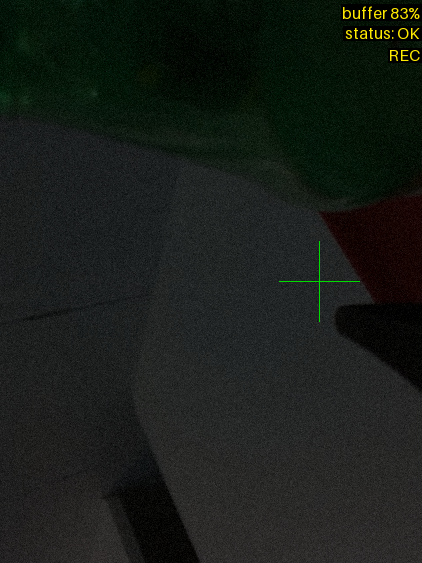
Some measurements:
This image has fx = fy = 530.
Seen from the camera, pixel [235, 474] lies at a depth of 52.2 centimeters.
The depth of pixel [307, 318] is 37.9 centimeters.
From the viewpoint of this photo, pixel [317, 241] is 35.5 centimeters away.
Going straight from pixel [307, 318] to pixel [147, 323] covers 32.0 centimeters.
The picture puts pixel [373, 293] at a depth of 29.5 centimeters.
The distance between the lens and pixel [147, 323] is 65.8 centimeters.
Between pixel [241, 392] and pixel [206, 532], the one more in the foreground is pixel [241, 392].
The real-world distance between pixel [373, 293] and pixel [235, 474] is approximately 29.9 centimeters.
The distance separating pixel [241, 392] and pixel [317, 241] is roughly 18.6 centimeters.
